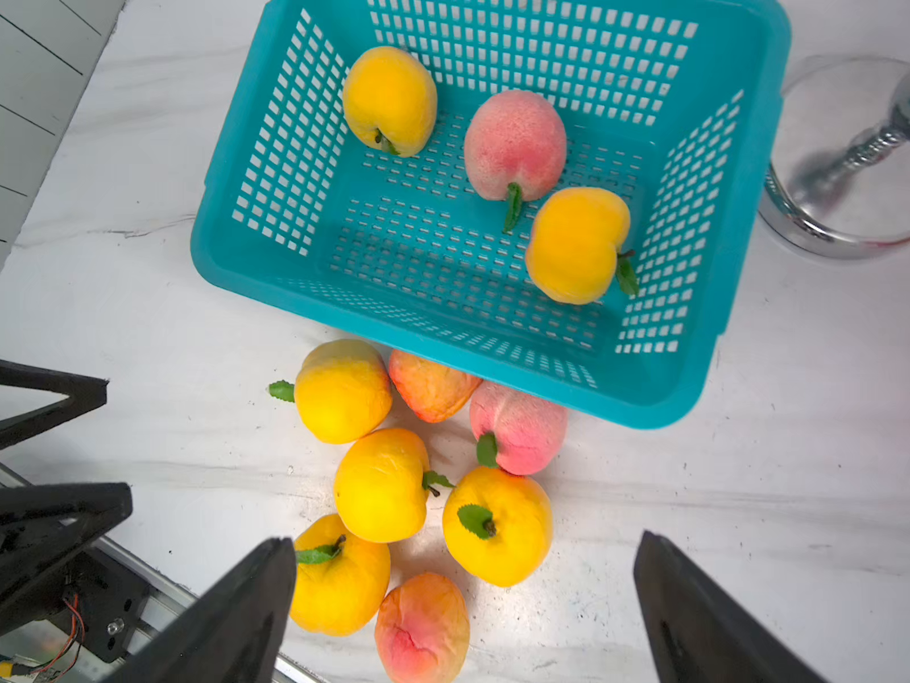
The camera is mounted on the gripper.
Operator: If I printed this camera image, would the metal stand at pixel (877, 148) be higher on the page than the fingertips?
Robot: Yes.
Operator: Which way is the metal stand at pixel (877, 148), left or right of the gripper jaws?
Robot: Right, judging by the image.
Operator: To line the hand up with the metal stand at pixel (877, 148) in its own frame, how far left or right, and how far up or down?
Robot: The gripper should go 29.8cm right and 8.1cm up.
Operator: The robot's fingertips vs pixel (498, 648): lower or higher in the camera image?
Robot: In the camera image, the robot's fingertips appear higher than pixel (498, 648).
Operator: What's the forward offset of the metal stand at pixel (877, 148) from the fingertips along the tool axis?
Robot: Estimated 24.6cm.
